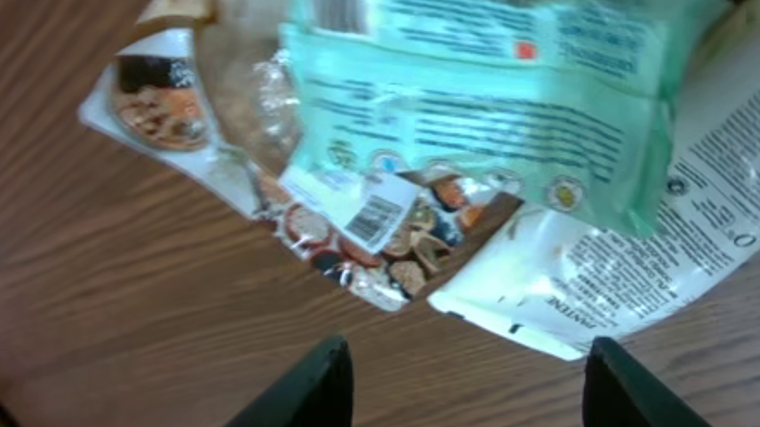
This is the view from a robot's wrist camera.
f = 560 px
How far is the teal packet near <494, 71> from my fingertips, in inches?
The fingertips are 3.3 in from the teal packet near <494, 71>.
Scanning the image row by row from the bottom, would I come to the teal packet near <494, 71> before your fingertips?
No.
